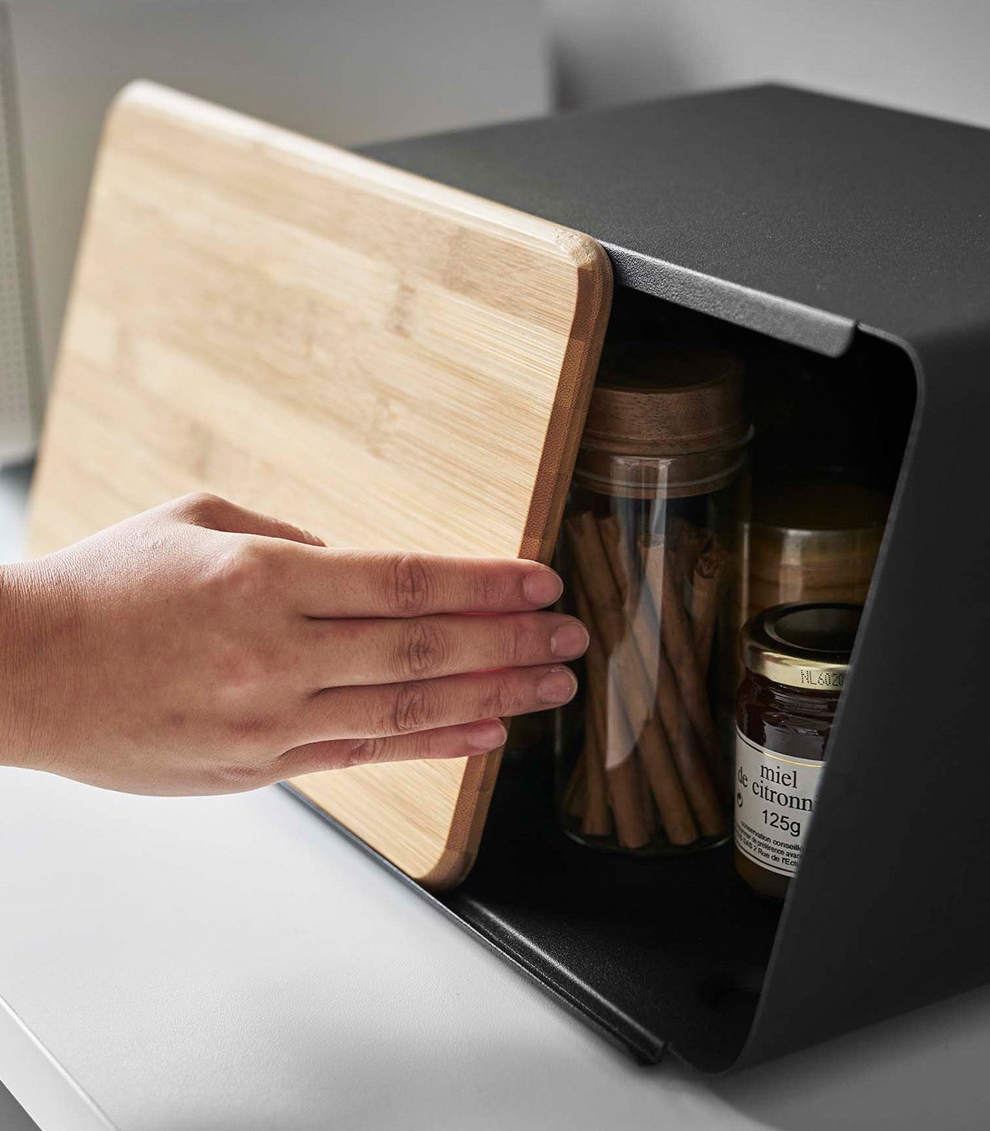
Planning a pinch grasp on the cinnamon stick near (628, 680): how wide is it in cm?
1.1 cm

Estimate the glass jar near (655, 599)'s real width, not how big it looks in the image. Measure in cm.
5.0 cm

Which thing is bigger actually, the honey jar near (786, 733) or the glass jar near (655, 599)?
The glass jar

